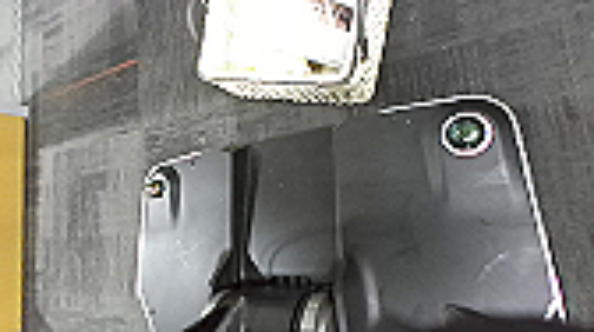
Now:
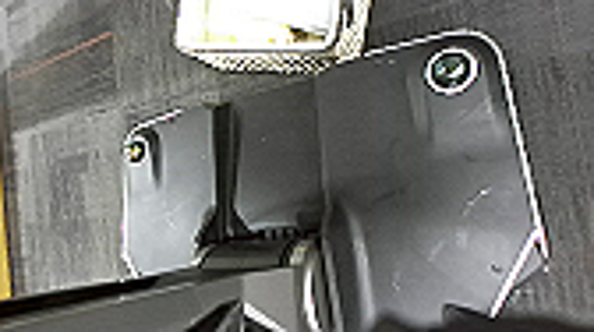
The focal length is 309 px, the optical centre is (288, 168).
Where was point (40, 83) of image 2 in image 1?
[69, 103]
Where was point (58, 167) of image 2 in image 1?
[78, 184]
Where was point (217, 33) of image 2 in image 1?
[238, 64]
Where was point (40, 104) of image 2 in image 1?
[67, 123]
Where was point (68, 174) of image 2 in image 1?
[87, 192]
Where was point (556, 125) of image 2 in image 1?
[571, 165]
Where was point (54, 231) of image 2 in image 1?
[70, 247]
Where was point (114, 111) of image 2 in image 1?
[136, 132]
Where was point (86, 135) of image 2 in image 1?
[107, 155]
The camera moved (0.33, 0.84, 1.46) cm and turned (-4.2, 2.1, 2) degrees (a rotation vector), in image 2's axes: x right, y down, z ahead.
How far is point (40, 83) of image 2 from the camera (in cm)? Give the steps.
In image 1: (69, 103)
Lens distortion: small
Corrected for the turn = (69, 103) rotated by (4.2, -2.1, -2) degrees = (45, 85)
Shift in x = 45 - 40 = 5 px, too small to triangulate
Depth: about 117.8 cm
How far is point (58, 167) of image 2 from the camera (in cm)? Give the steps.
In image 1: (78, 184)
Lens distortion: small
Corrected for the turn = (78, 184) rotated by (4.2, -2.1, -2) degrees = (62, 169)
Shift in x = 62 - 58 = 4 px, too small to triangulate
Depth: about 114.9 cm
